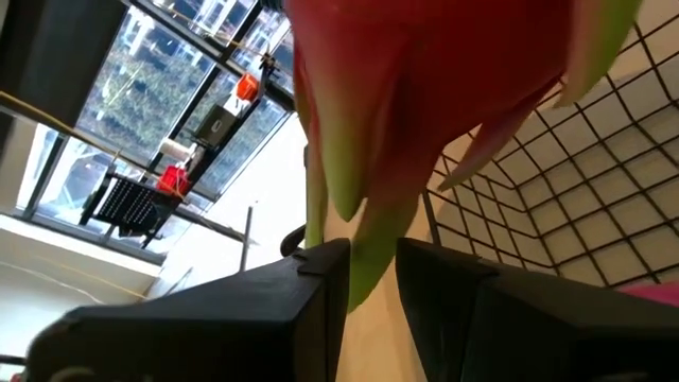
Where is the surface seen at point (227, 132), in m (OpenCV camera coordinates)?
(-0.646, -0.353, 1.928)

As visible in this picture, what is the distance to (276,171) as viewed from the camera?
10.331 ft

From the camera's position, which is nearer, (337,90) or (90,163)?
(337,90)

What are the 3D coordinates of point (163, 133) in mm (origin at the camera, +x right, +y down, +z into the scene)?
(-1818, -629, 3478)

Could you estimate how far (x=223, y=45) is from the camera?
322.7 cm

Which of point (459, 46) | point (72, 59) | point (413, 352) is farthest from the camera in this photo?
point (72, 59)

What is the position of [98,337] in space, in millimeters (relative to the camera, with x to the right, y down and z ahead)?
(-29, 17, 41)

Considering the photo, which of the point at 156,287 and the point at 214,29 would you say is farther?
the point at 156,287

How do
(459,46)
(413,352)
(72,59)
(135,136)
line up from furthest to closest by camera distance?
(135,136) → (72,59) → (413,352) → (459,46)

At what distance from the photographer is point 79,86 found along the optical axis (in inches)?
120.49

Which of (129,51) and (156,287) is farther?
(156,287)

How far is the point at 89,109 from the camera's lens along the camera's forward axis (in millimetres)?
3234

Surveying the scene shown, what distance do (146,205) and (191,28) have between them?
1850mm

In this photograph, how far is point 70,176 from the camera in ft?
11.46

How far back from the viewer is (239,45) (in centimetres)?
313.0

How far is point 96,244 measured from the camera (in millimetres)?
3755

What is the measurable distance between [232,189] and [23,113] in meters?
1.91

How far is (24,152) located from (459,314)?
4390 millimetres

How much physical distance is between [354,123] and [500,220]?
297mm

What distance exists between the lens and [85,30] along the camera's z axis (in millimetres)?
2851

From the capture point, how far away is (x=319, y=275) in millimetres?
68

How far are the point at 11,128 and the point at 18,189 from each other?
636mm

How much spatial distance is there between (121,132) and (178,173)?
167.3 centimetres
